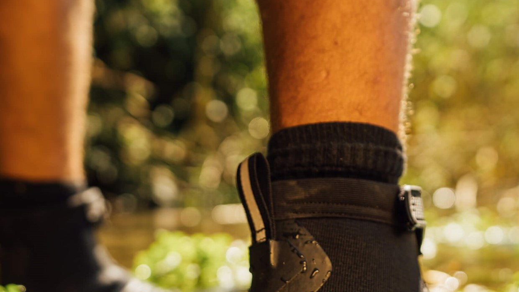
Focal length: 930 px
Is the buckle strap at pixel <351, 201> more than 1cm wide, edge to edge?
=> yep
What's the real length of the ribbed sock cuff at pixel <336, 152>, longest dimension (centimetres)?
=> 8.4
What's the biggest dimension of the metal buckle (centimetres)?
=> 2.7
